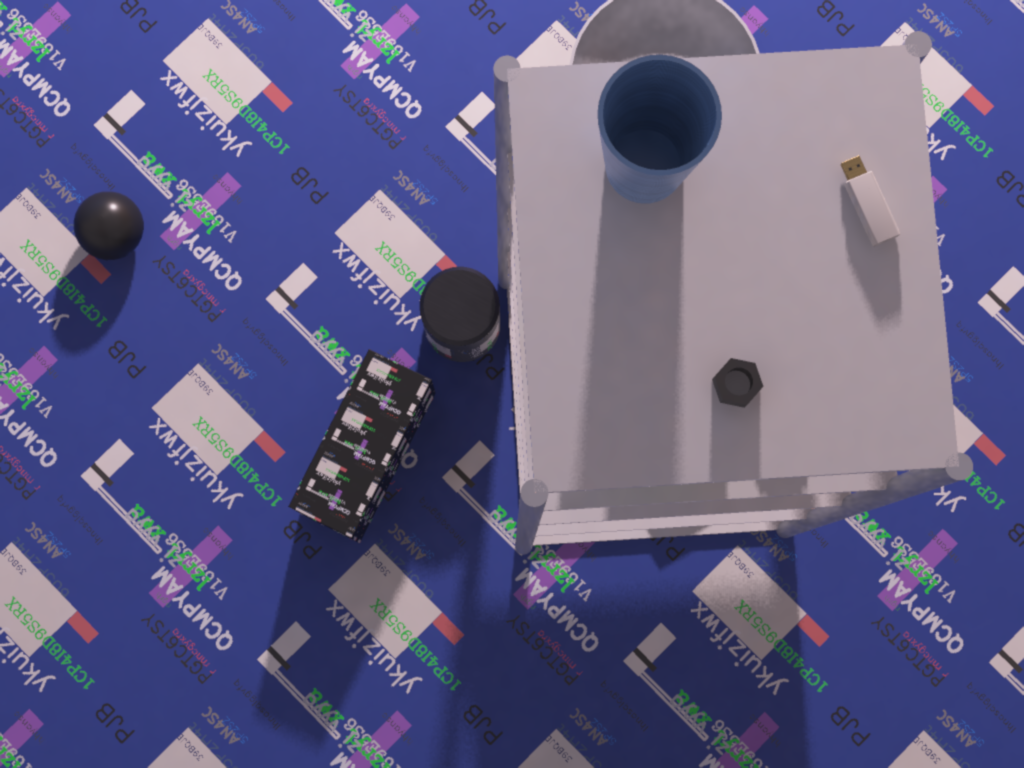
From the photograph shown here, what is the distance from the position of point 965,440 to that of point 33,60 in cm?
99.4

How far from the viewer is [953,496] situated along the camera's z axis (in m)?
1.740

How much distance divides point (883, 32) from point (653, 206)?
80.8 cm

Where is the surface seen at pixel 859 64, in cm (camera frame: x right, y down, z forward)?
(21.3, -19.5, 110.1)

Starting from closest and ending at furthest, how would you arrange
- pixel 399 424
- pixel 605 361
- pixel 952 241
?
pixel 605 361, pixel 399 424, pixel 952 241

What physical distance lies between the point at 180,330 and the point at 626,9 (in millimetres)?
541

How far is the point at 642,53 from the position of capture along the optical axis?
179.5cm

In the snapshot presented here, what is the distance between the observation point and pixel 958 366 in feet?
5.765

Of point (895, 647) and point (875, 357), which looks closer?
point (875, 357)

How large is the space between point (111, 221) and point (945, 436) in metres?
0.921

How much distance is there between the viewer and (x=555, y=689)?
171.4cm

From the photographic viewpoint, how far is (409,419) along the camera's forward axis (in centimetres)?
165.2

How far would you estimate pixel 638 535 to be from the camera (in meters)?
1.725

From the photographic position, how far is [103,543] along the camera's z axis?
1731 mm

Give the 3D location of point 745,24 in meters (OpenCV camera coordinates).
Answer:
(0.228, -0.351, 1.756)

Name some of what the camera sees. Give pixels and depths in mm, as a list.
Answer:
- nut (748, 371): 1062 mm
- USB stick (869, 202): 1080 mm

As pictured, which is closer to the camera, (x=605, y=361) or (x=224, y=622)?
(x=605, y=361)

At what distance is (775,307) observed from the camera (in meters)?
1.080
